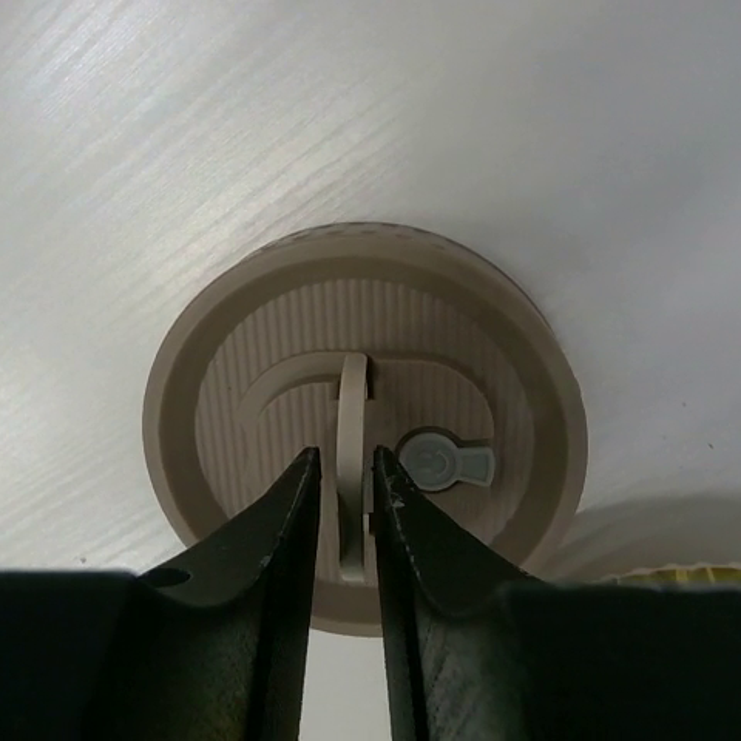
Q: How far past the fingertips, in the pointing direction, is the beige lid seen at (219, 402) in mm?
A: 17 millimetres
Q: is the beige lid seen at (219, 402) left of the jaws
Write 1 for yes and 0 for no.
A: 1
